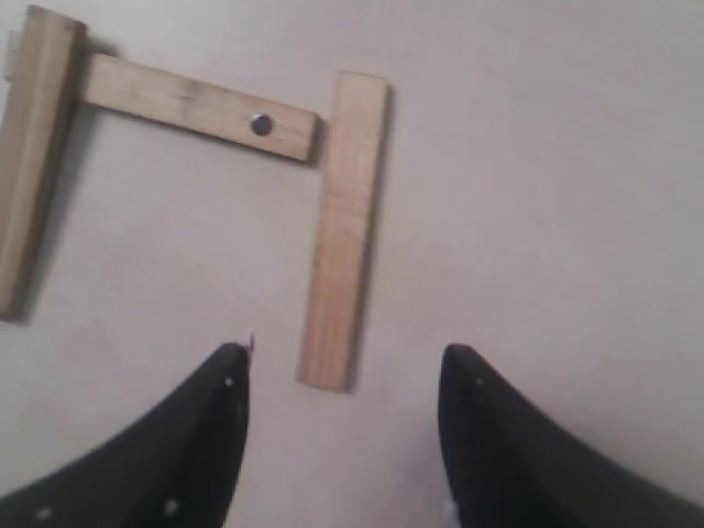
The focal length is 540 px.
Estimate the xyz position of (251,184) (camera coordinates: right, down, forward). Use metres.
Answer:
(-0.037, -0.021, 0.200)

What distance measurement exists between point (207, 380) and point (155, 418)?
0.044ft

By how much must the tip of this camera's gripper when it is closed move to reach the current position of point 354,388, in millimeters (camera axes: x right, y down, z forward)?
(2, 23, 81)

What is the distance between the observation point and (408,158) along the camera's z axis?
198mm

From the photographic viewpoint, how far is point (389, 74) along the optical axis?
7.76 inches

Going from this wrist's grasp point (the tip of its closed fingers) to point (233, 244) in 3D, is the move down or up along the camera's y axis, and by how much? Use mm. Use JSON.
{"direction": "up", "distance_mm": 31}

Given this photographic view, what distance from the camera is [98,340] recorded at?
20.5 centimetres

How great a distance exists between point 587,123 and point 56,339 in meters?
0.211

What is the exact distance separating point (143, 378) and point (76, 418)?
30mm

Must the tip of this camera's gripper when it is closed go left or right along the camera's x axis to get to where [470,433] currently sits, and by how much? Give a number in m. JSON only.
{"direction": "right", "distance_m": 0.022}

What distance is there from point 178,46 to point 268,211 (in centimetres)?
6.8

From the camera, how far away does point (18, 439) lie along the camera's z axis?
0.207 metres

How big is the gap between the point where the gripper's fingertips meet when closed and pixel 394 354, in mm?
82

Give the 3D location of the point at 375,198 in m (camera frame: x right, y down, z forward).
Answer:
(0.009, -0.016, 0.198)

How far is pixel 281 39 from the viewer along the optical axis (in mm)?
198

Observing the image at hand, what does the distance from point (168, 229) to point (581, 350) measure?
157mm

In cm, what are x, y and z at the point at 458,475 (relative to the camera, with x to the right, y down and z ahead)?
(2.1, 4.5, 10.5)

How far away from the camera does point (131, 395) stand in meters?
0.205

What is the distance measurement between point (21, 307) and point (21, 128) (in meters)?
0.066

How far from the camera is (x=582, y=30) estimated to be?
0.637ft

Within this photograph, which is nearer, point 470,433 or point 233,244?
point 470,433

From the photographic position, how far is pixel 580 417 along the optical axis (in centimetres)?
19.8

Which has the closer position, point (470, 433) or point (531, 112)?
point (470, 433)

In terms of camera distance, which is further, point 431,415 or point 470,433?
point 431,415

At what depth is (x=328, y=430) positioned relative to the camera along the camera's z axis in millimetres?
202
